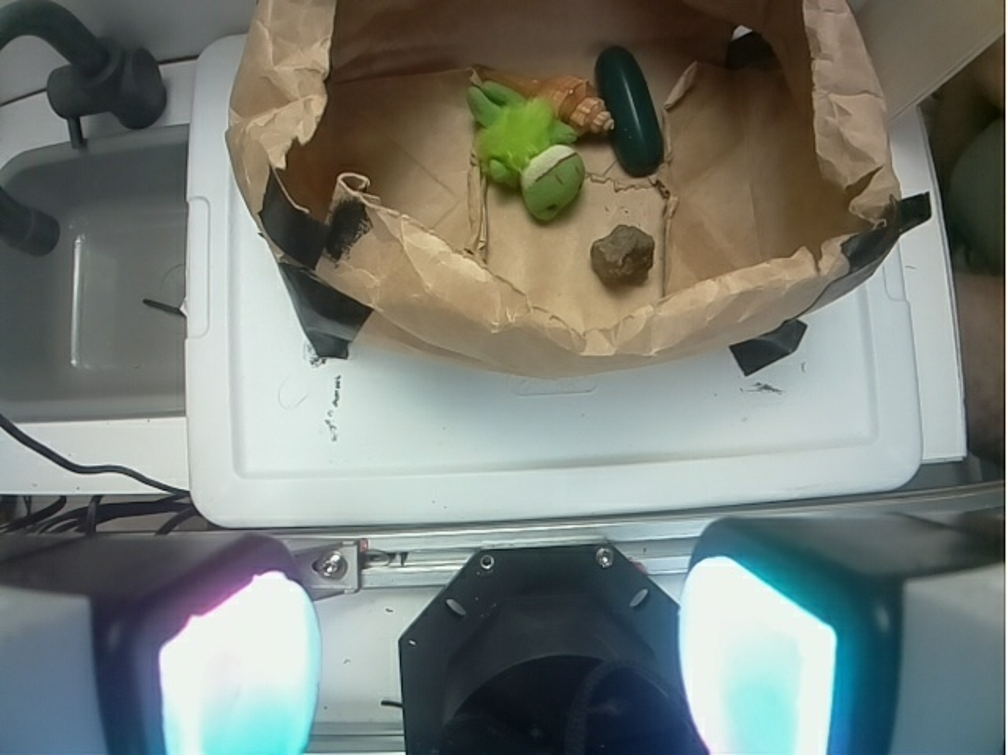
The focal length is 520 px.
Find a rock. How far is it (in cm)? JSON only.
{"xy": [625, 254], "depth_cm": 27.0}
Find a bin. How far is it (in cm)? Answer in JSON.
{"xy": [520, 324], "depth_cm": 15.2}
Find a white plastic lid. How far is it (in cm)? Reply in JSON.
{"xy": [551, 439], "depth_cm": 29.0}
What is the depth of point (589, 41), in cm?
29.0
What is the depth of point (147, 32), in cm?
29.5
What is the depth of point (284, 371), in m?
0.30
